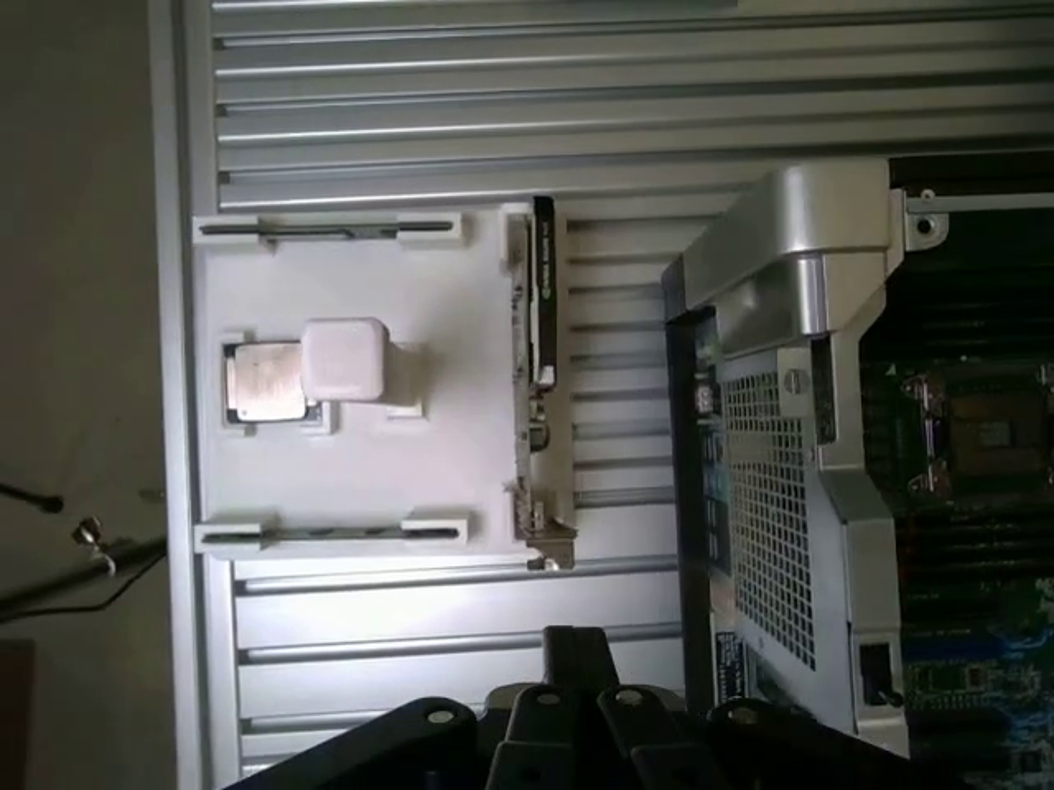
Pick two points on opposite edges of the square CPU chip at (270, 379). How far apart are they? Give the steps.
Physical size ≈ 4.3 cm
Endpoints: (269, 343), (273, 422)
Size in pixels = √((273 - 269)² + (422 - 343)²) = 79 px
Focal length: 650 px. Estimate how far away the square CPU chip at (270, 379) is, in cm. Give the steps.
Distance = focal length · physical size / size in pixels = 650 · 4.3 / 79 = 35.4 cm
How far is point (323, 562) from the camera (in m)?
0.376
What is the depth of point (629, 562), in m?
0.378
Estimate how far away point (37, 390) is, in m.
1.235
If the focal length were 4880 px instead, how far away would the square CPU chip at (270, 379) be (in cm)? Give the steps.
Distance = focal length · physical size / size in pixels = 4880 · 4.3 / 79 = 265.6 cm
